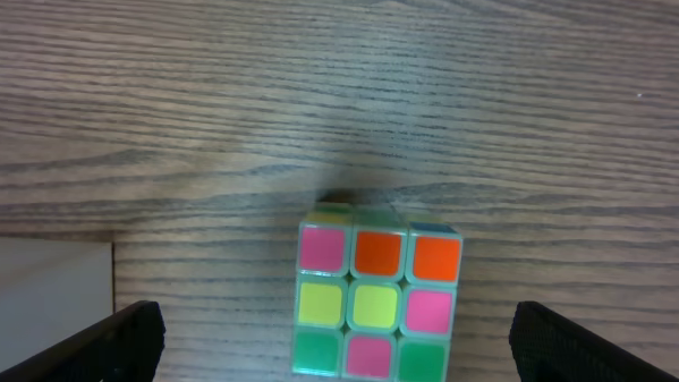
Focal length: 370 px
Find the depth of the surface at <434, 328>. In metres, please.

0.127 m.

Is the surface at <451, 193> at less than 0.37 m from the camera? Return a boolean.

True

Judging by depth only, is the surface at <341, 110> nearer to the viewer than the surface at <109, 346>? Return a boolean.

False

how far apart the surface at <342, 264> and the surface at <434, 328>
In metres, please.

0.039 m.

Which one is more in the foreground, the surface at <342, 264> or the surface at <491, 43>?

The surface at <342, 264>.

